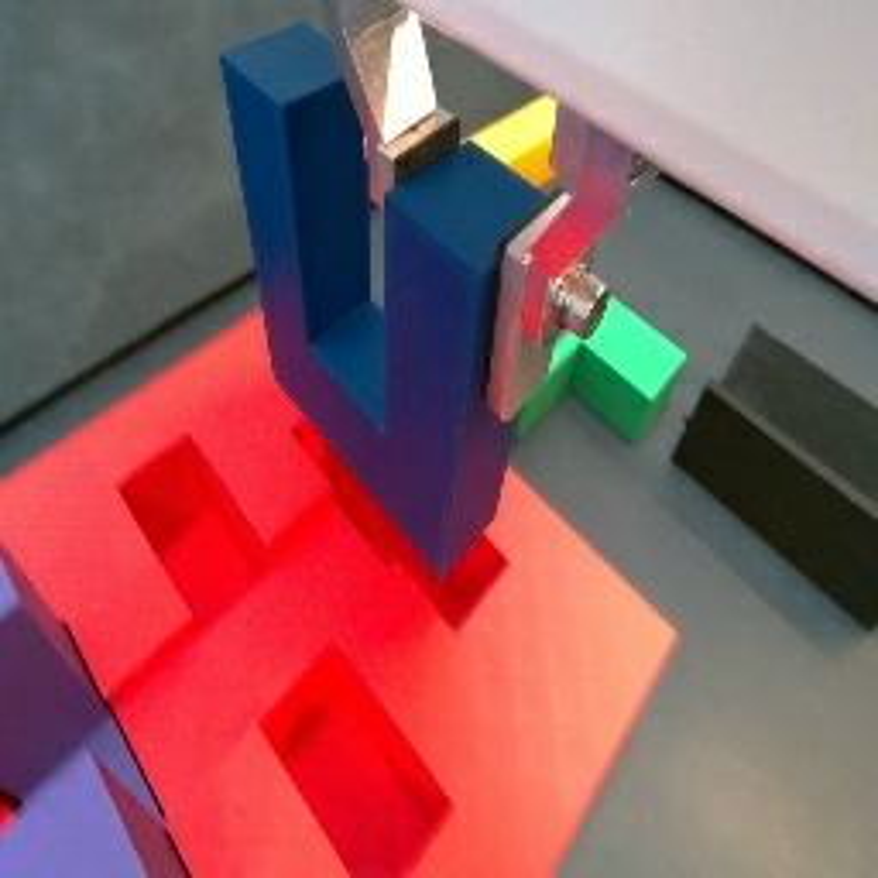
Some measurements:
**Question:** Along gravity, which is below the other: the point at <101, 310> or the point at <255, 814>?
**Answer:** the point at <101, 310>

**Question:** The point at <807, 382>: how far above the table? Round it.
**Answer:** around 3 centimetres

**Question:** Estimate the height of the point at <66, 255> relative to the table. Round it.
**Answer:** around 5 centimetres

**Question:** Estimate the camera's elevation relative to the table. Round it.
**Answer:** around 24 centimetres

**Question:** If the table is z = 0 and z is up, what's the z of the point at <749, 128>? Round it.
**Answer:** around 22 centimetres

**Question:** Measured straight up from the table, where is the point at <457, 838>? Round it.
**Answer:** around 5 centimetres

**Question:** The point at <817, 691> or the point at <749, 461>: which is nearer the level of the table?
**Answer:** the point at <817, 691>

